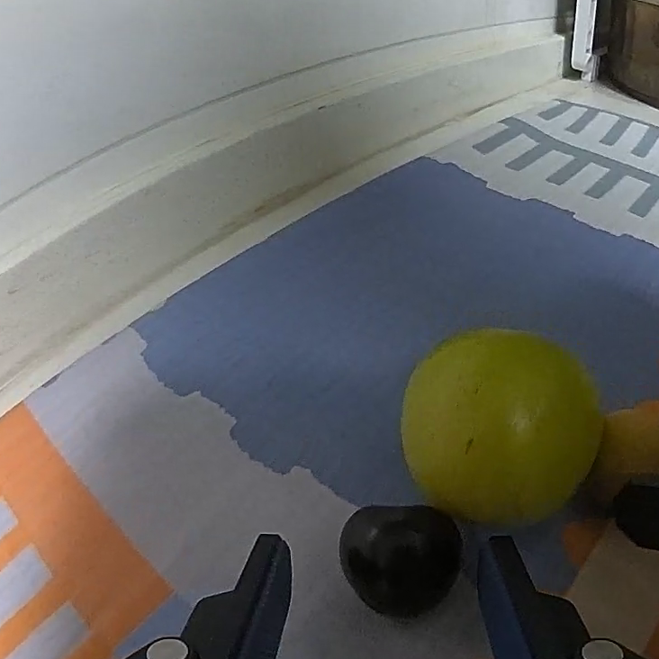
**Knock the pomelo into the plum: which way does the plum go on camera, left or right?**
Left.

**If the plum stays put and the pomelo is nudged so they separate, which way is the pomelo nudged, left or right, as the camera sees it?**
Right.

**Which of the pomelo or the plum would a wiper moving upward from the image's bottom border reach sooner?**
The plum.

